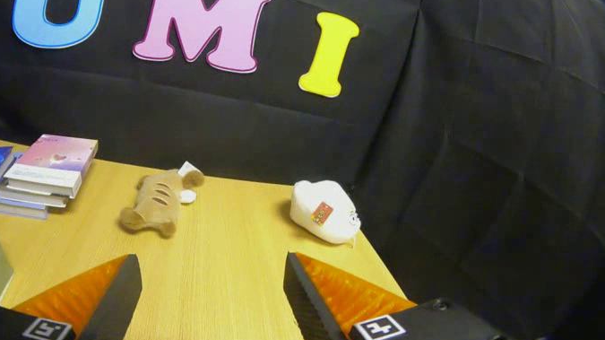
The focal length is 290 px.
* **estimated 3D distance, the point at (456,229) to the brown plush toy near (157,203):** 32.5 in.
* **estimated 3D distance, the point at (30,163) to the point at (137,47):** 17.9 in.
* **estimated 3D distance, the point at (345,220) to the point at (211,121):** 19.4 in.
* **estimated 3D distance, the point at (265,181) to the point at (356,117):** 15.4 in.
